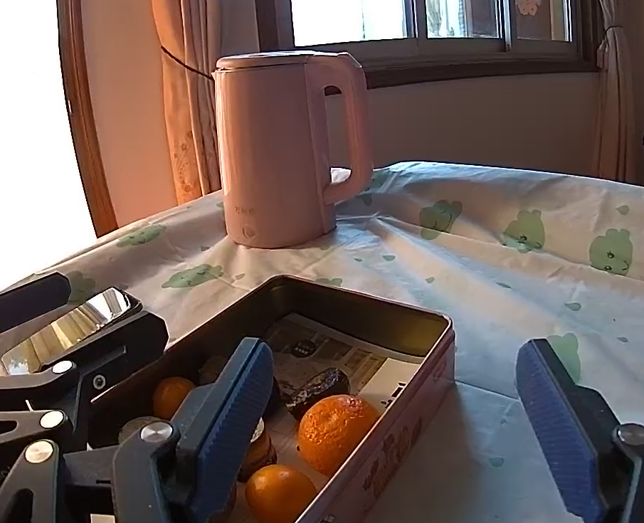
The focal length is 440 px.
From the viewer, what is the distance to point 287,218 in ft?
1.616

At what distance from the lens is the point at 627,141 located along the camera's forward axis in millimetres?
1843

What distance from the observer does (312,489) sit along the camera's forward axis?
7.54 inches

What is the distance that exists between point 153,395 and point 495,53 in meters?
1.825

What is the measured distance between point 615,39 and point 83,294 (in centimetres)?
242.7

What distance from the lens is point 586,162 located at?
197.9 centimetres

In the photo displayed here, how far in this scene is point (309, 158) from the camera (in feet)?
1.566

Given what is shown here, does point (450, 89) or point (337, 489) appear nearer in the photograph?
point (337, 489)

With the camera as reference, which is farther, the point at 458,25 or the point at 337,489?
the point at 458,25

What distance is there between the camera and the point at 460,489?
0.646 ft

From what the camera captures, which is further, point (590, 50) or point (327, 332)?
point (590, 50)

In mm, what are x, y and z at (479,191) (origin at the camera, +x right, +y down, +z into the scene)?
(171, -76, 449)

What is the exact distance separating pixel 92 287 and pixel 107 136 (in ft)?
2.405

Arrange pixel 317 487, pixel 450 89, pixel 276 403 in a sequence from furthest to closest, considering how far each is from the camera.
pixel 450 89, pixel 276 403, pixel 317 487

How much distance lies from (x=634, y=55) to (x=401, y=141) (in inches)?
66.79

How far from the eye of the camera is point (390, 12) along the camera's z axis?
136.3 cm

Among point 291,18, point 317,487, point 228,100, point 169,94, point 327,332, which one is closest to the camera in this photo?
point 317,487

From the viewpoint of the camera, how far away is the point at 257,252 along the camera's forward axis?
495mm

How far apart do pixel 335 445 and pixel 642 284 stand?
0.306m

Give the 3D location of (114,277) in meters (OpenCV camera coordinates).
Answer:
(-0.240, 0.021, 0.463)

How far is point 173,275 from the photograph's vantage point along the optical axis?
0.468m

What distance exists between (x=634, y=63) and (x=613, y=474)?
270.2 cm

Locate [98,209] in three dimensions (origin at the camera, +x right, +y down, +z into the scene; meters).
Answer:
(-0.614, -0.128, 1.075)
